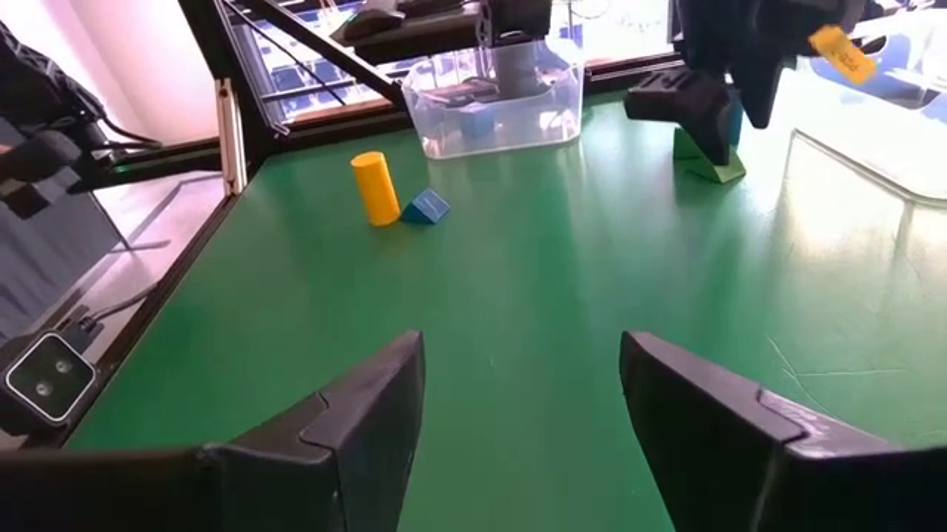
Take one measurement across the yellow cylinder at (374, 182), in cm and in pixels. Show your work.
Physical size ≈ 6.6 cm
Edge pixels: (365, 154), (388, 223)
Size in pixels = √((388 - 365)² + (223 - 154)²) = 73 px
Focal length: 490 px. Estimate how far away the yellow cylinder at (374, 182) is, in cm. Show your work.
Distance = focal length × physical size / size in pixels = 490 × 6.6 / 73 = 44.3 cm
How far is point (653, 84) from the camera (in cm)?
34.2
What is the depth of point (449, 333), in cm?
32.2
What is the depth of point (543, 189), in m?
0.47
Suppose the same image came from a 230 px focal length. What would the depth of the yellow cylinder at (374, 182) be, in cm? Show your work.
Distance = focal length × physical size / size in pixels = 230 × 6.6 / 73 = 20.8 cm
